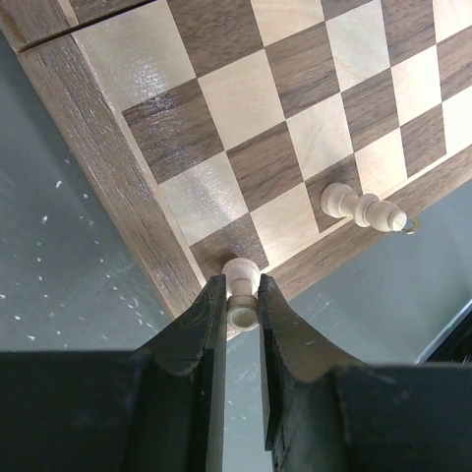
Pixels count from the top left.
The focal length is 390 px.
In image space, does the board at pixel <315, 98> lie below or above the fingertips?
above
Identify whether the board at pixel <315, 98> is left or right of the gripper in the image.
right
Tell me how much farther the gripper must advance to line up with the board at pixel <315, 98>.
72 mm
